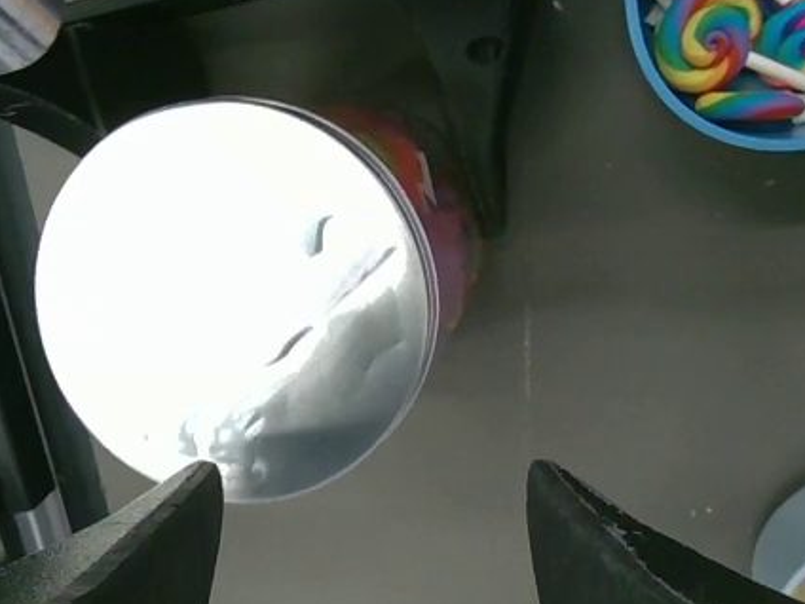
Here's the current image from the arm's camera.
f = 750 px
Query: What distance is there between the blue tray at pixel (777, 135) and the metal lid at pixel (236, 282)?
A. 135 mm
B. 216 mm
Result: A
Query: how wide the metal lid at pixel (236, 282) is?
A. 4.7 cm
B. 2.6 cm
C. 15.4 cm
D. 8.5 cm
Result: D
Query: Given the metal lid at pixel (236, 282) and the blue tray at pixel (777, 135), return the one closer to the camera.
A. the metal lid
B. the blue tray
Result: A
